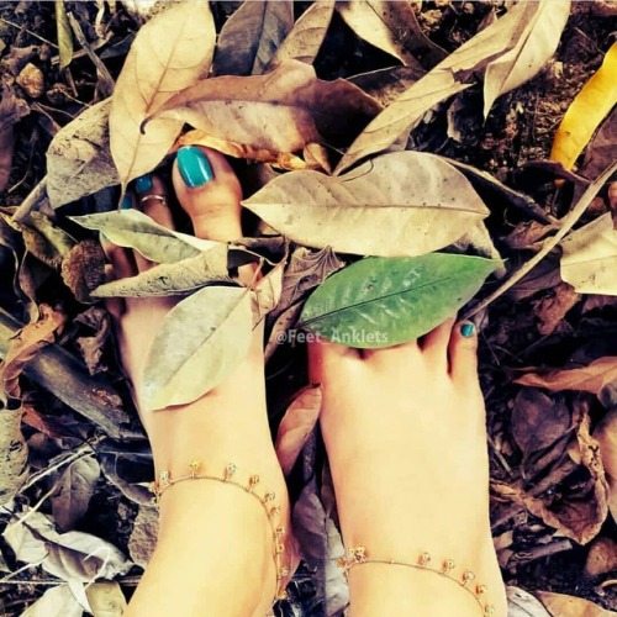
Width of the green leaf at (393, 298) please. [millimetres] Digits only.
39
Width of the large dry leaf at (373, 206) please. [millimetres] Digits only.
41
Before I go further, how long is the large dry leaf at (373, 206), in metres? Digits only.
0.103
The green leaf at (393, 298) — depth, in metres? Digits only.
0.528
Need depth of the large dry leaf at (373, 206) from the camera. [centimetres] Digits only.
50.3
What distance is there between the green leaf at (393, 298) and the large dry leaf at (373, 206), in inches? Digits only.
1.9
